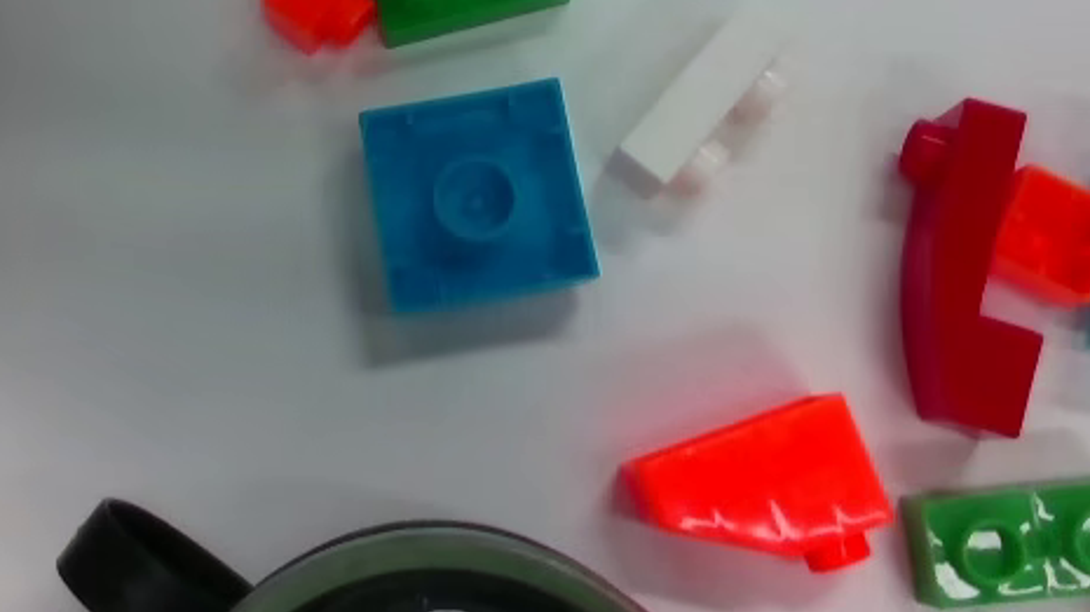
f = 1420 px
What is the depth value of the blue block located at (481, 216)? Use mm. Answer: ~221 mm.
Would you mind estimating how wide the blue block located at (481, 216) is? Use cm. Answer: ~3.2 cm.
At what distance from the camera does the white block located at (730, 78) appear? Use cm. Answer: ~21.9 cm.
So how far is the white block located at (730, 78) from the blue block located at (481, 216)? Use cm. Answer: ~4.3 cm.
